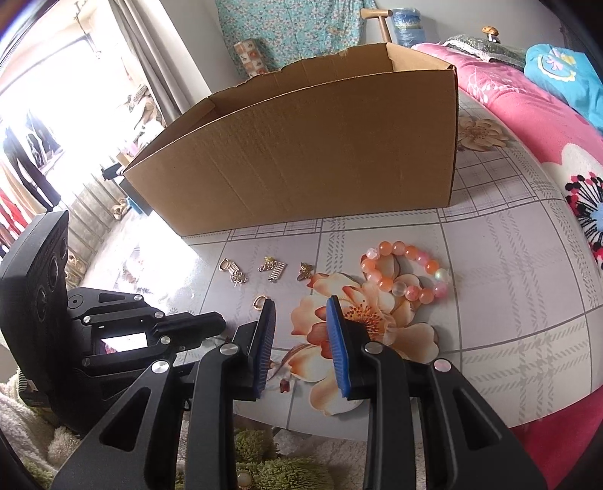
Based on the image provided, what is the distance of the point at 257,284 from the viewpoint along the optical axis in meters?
0.183

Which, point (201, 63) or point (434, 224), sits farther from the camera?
point (201, 63)

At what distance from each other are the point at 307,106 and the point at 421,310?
0.457ft

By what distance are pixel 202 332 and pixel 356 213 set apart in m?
0.151

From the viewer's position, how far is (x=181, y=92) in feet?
4.443

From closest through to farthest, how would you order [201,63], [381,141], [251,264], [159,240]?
[381,141]
[251,264]
[159,240]
[201,63]

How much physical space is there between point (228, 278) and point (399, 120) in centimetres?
18.0

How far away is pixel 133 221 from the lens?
161.2 centimetres

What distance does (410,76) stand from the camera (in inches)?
3.41

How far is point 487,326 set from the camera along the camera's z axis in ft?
0.319

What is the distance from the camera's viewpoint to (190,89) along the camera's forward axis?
1367 mm

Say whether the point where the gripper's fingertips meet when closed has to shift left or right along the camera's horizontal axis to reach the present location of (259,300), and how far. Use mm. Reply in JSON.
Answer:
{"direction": "left", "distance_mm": 31}

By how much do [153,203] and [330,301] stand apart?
8.56 inches

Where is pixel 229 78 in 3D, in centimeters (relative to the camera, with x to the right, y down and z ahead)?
(-60.3, -148.3, 154.5)

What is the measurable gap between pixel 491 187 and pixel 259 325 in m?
0.206

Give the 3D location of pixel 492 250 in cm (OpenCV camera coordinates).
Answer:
(13.4, 0.1, 11.9)

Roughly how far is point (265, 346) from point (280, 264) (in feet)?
0.340

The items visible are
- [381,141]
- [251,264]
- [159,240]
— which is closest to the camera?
[381,141]

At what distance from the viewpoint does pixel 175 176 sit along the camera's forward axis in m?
0.178

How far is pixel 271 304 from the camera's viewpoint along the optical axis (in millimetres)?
113

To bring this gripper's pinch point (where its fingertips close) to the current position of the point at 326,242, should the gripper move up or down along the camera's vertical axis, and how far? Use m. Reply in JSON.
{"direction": "up", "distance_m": 0.042}

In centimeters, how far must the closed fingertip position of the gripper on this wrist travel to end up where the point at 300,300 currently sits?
3.2

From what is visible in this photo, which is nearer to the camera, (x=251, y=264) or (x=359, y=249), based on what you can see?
(x=359, y=249)

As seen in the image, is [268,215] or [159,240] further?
[159,240]

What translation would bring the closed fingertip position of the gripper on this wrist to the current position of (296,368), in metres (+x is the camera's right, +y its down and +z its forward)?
(-0.003, 0.038, 0.003)

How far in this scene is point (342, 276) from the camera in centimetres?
16.1

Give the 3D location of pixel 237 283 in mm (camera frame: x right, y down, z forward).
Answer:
(-51, 29, 190)
